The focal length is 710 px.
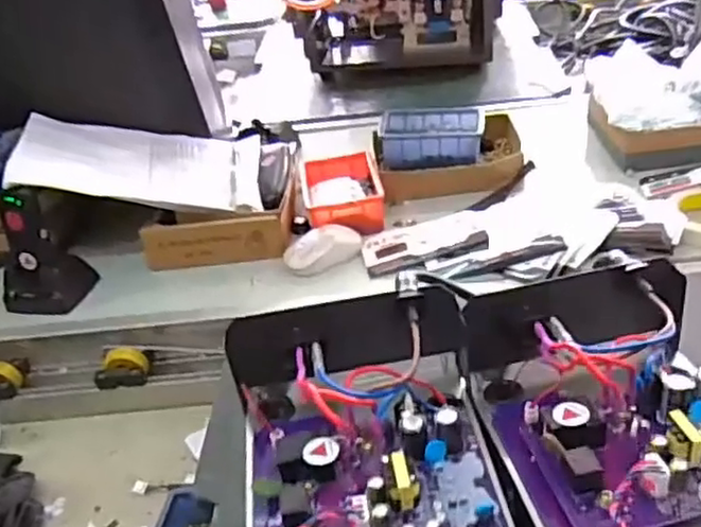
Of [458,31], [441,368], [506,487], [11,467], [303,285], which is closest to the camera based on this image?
[506,487]

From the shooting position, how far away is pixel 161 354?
0.864 metres

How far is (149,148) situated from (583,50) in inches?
36.63

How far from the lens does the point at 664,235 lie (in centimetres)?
78.1

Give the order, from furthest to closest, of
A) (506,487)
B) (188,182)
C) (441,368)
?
1. (188,182)
2. (441,368)
3. (506,487)

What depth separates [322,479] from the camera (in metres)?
0.402

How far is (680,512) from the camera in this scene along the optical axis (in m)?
0.338

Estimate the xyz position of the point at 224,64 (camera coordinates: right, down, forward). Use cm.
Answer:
(-28.2, -45.1, 175.4)

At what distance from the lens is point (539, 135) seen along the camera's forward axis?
1.024m

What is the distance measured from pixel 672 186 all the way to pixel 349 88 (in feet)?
2.276

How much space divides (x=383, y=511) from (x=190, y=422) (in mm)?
470

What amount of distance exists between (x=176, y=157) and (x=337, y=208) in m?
0.257

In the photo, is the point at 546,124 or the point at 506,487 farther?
the point at 546,124

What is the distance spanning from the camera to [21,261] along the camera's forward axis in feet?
2.838

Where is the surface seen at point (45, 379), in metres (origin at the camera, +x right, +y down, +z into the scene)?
(-0.344, 0.134, 0.838)

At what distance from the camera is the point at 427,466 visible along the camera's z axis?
15.69 inches

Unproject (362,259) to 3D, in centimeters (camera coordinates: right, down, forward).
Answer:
(1.7, -0.3, 88.2)

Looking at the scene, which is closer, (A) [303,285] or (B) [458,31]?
(A) [303,285]

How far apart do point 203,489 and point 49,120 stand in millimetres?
623

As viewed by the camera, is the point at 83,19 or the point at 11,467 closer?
the point at 11,467

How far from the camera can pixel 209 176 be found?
0.985 meters

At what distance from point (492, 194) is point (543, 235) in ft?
0.528

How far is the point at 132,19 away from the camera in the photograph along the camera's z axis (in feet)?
3.323
